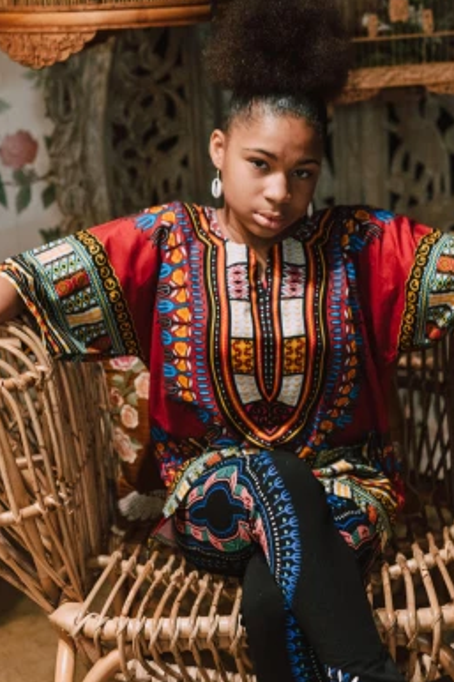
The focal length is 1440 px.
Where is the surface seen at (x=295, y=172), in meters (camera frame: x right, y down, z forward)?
(0.11, -0.28, 2.35)

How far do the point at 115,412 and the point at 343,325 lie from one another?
2.17ft

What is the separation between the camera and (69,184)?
11.8 ft

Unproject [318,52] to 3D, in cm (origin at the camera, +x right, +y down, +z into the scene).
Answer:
(15, -47, 234)

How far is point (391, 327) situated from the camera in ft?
8.21

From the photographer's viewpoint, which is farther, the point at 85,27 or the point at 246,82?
the point at 85,27

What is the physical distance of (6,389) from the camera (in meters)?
2.29

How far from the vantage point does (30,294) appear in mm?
2392

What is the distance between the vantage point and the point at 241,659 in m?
2.29

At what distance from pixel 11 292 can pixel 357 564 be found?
72 cm

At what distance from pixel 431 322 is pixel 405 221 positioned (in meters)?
0.18

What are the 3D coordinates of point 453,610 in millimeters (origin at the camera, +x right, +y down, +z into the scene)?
(358, 426, 2268)

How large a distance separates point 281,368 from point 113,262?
0.34 m

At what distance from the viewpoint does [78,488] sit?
2450mm

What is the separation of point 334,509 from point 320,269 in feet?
1.35

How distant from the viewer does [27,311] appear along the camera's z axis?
2.46 meters

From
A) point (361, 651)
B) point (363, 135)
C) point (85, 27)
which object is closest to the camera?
point (361, 651)

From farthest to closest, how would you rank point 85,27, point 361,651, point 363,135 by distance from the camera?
point 363,135 → point 85,27 → point 361,651

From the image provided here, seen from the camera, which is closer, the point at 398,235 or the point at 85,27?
the point at 398,235

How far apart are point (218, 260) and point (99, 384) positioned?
479 millimetres

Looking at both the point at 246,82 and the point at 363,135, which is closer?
the point at 246,82

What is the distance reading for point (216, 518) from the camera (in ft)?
7.61

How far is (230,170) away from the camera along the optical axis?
238 cm
